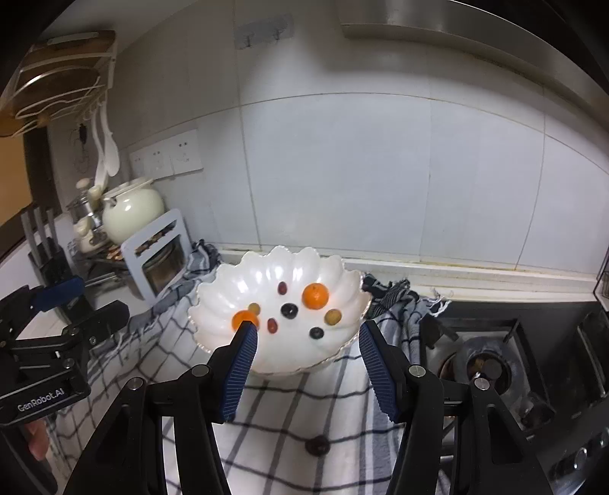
Depth check: is the white scalloped bowl @ column 335, row 274 in front of the gas hob @ column 494, row 366 from the camera's point of view? Return JSON.

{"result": false}

Depth check: is point column 355, row 458 in front of point column 413, row 201 from the camera's point of view? Return JSON.

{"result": true}

Depth check: is point column 500, row 332 in front of point column 134, row 155 from the camera's point of view? Return JSON.

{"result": true}

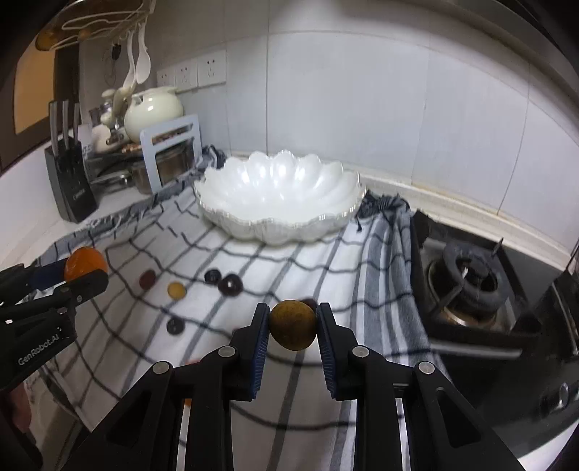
Depth check: is the white scalloped bowl @ column 278, row 195 in front of the gas burner @ column 466, row 286 from the camera's point of view? Return JSON.

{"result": false}

Depth check: is point column 406, row 263 in front of point column 126, row 148 from the camera's point of view? Return JSON.

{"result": true}

Depth check: is point column 247, row 372 in front of point column 460, row 151 from the camera's point of view? Return JSON.

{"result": true}

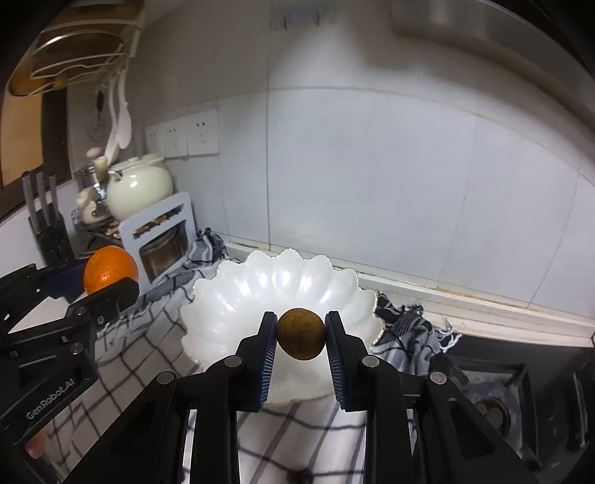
Depth check: is point column 209, row 290 in front of the round brown fruit @ column 301, row 339 from the camera's point of view? Return JSON.

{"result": false}

Depth check: is point column 429, row 84 in front of point column 174, row 276 from the camera's point of view? Return JSON.

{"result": true}

Depth check: is point column 457, row 196 in front of point column 449, row 274 from the camera's point of view? Return JSON.

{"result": true}

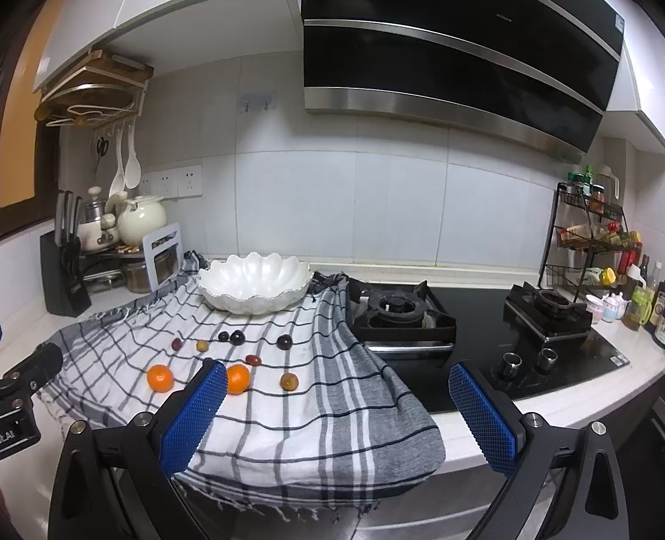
Depth check: is point column 385, row 495 in front of the bowl @ column 255, row 282 from the camera's point of view? Return JSON.

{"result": true}

Depth check: is the gas hob @ column 466, row 326 in front of the mandarins @ column 159, row 377 from the camera's point of view? Return JSON.

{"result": false}

Depth check: is point column 535, row 421 in front of the cloth @ column 334, row 400 from the camera's point of view? Return JSON.

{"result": true}

